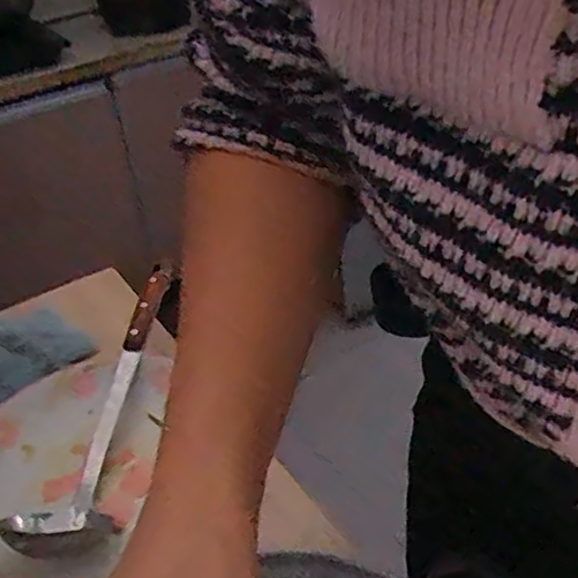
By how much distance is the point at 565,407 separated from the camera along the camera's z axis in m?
0.197

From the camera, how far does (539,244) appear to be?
6.98 inches

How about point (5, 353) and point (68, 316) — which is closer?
point (5, 353)

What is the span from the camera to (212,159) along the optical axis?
299 millimetres

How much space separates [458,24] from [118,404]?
1.371ft

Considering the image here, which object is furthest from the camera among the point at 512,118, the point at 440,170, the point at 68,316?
the point at 68,316

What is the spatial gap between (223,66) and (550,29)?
162mm

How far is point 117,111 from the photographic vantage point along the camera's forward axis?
0.694 metres

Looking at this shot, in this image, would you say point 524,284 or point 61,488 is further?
point 61,488

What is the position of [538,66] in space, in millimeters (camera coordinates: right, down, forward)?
(62, -56, 161)

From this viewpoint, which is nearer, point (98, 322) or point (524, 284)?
point (524, 284)

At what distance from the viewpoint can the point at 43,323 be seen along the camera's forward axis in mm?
595

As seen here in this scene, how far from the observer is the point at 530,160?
0.175 metres

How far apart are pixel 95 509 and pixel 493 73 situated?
407mm

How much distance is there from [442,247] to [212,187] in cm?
13.3

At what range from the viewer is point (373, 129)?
0.200 m

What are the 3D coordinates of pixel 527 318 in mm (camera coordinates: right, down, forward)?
(69, 9, 188)

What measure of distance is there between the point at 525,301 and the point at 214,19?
0.182 metres

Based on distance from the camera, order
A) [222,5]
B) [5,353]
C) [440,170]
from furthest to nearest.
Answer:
[5,353]
[222,5]
[440,170]

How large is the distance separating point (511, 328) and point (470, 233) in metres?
0.030

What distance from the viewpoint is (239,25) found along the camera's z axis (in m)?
0.269

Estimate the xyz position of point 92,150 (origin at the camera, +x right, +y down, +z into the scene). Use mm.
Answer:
(-201, -142, 668)

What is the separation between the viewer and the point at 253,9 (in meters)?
0.261
